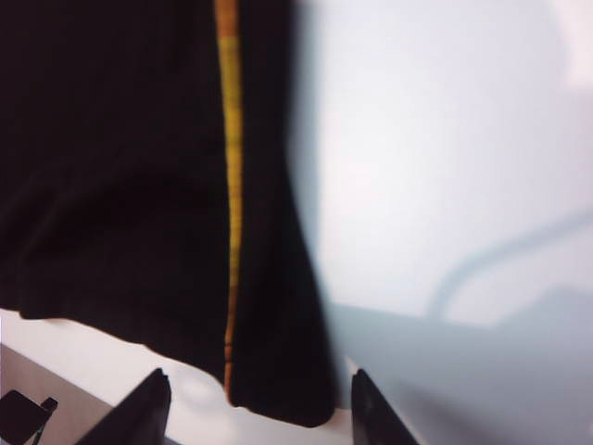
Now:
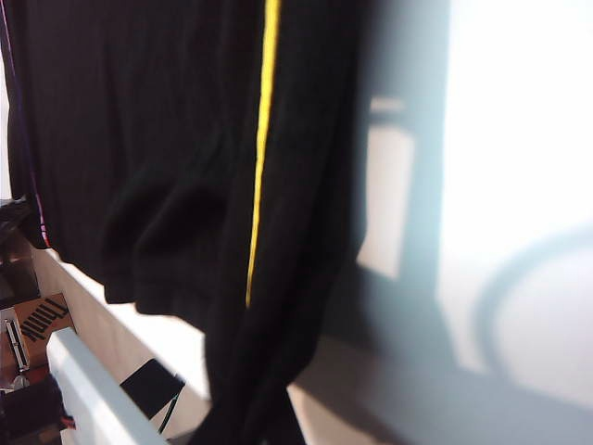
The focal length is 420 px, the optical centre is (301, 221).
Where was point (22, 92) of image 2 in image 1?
out of view
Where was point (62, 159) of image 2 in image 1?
out of view
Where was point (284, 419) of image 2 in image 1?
on the gripper
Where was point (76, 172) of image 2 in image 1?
out of view
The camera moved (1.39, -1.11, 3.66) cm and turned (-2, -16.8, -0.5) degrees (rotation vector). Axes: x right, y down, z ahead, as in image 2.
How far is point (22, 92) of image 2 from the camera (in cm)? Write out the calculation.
In image 1: out of view, so can't triangulate
Depth ≈ 33.7 cm
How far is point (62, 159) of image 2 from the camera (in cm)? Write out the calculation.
In image 1: out of view, so can't triangulate
Depth ≈ 30.1 cm
